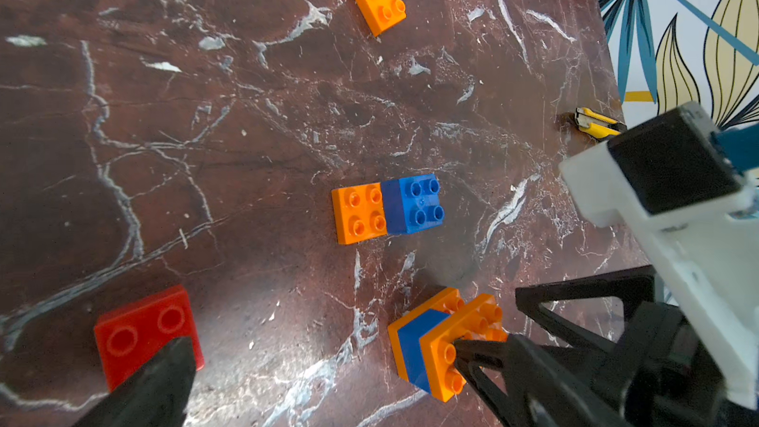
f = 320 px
Splitting the image down the middle, would the left piece hold more or less of the red square plastic brick near (134, 330) than the right piece? more
The red square plastic brick near (134, 330) never gets reached by a sideways scan starting at the image centre if the scan goes which way, right or left? right
